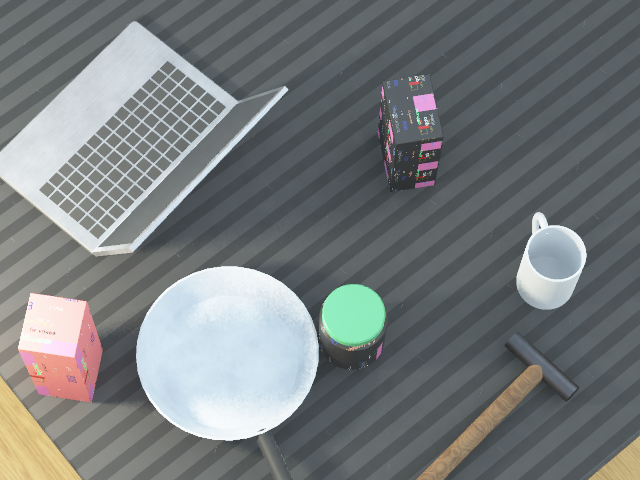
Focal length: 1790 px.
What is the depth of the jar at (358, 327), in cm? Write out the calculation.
True size ≈ 8.7 cm
Edges: (319, 327), (386, 327)
Size in the image = 386 - 319 = 67 px
Distance = focal length * true size / size in the image = 1790 * 8.7 / 67 = 232.4 cm
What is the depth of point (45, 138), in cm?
249.4
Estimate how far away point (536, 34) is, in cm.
257.7
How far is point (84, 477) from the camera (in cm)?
233.0
